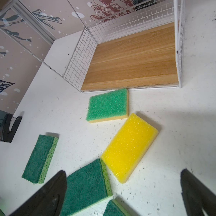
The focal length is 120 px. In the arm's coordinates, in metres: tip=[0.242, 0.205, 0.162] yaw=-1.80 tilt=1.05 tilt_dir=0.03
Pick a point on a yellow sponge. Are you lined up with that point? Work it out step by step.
Yellow sponge: at (129, 146)
Going straight down, the gripper lands at: (158, 178)
Error right in the picture ≈ -0.045 m
Error up in the picture ≈ 0.051 m
Picture right, in the arm's axes = (cos(yaw), sin(yaw)) = (cos(-1.80), sin(-1.80)) = (-0.227, -0.974)
Picture up, in the arm's axes = (-sin(yaw), cos(yaw)) = (0.974, -0.227)
Move = error right · picture right + error up · picture up = -0.045 · (-0.227, -0.974) + 0.051 · (0.974, -0.227) = (0.060, 0.032) m
Target = tip + move = (0.242, 0.205) + (0.060, 0.032) = (0.302, 0.237) m
Distance to move = √(0.060² + 0.032²) = 0.068 m
Lined up (within 0.02 m)? 0.068 ≥ 0.02, so no
